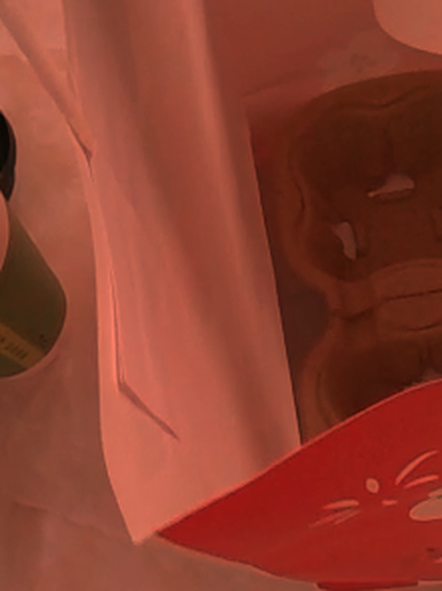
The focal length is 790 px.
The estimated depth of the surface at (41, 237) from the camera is 42 centimeters.
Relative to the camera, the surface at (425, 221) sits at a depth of 35 centimeters.
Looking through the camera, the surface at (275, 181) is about 36 centimeters away.
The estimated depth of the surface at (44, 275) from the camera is 36 centimeters.
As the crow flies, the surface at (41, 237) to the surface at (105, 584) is 18 centimeters.
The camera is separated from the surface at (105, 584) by 35 centimeters.
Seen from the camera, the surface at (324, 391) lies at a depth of 32 centimeters.
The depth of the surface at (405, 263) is 34 centimeters.
